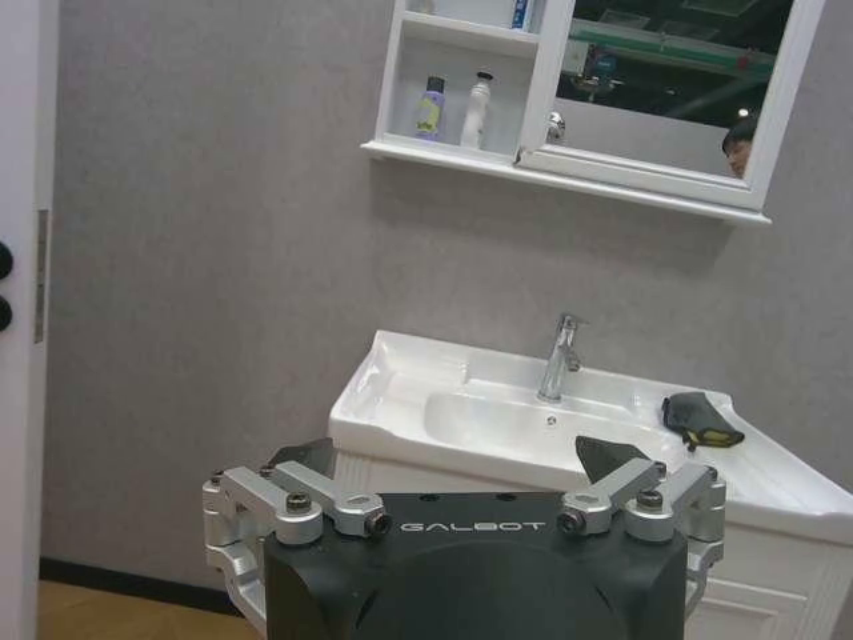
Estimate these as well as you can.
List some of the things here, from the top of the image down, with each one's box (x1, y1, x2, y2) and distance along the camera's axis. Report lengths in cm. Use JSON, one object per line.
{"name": "white door", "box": [0, 0, 57, 640], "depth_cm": 57.8}
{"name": "white mirror cabinet", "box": [364, 0, 824, 225], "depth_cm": 99.6}
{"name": "white bottle", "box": [460, 72, 493, 149], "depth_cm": 102.5}
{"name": "purple yellow bottle", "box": [416, 76, 445, 141], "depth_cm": 101.0}
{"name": "chrome faucet", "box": [537, 313, 588, 403], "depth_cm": 109.6}
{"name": "white sink", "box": [329, 331, 853, 544], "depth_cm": 100.7}
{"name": "white door", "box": [685, 580, 808, 640], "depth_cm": 77.2}

